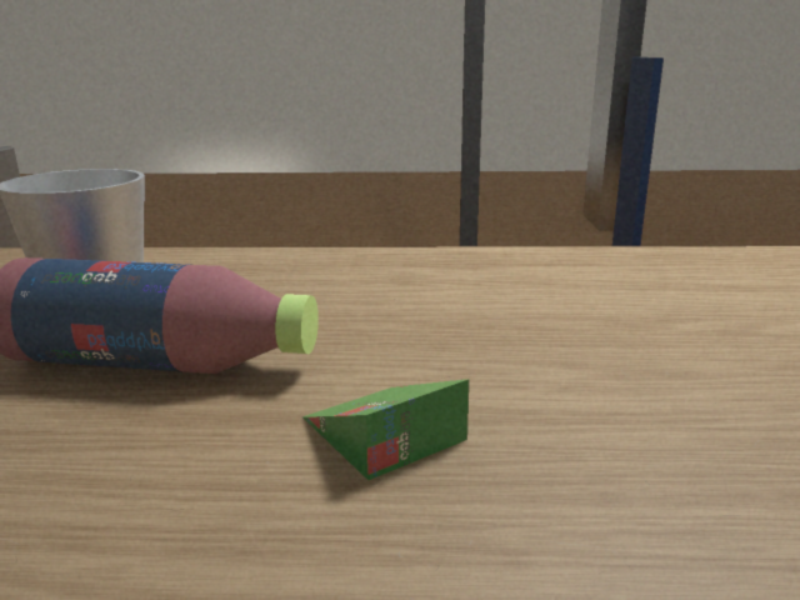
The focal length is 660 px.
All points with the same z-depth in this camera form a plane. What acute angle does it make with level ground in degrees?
69
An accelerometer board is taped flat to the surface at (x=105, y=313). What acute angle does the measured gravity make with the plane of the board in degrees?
24
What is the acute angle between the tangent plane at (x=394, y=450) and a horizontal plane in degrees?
90
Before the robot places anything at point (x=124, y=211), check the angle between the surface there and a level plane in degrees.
82
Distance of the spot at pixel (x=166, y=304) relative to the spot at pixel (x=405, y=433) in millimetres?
138
